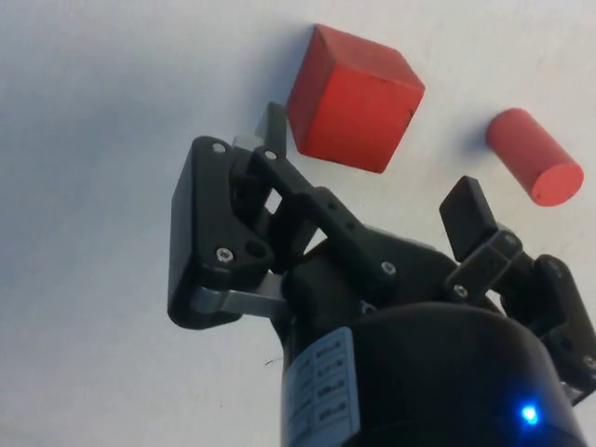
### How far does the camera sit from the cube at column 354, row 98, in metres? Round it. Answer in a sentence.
Measured from the camera, the cube at column 354, row 98 is 0.27 metres away.

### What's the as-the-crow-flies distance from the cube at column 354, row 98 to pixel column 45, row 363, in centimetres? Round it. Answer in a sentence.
The segment joining the cube at column 354, row 98 and pixel column 45, row 363 has a length of 31 centimetres.

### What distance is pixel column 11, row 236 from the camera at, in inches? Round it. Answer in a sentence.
The camera is separated from pixel column 11, row 236 by 14 inches.

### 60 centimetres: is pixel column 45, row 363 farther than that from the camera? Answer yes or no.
no

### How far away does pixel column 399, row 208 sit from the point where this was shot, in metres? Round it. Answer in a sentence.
The distance from the camera to pixel column 399, row 208 is 0.38 metres.

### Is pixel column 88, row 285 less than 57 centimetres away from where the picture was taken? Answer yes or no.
yes

